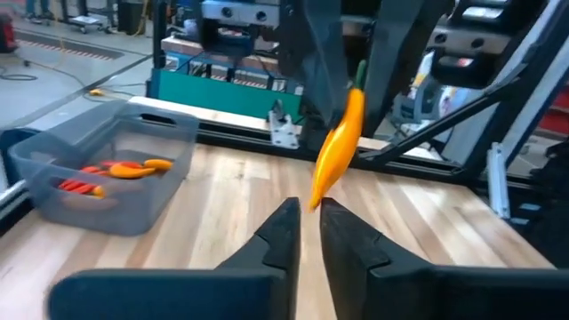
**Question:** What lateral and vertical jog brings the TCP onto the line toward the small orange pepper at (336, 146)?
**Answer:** right by 0.8 centimetres / up by 2.4 centimetres

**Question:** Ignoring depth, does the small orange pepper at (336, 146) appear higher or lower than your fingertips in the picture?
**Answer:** higher

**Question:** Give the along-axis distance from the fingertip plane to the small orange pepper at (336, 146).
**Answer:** 0.6 centimetres

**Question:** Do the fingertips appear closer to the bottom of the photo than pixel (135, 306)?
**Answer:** no

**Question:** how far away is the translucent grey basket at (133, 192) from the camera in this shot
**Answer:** 30.1 centimetres

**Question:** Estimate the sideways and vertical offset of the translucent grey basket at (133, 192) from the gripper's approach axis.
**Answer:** left by 17.1 centimetres / down by 7.7 centimetres

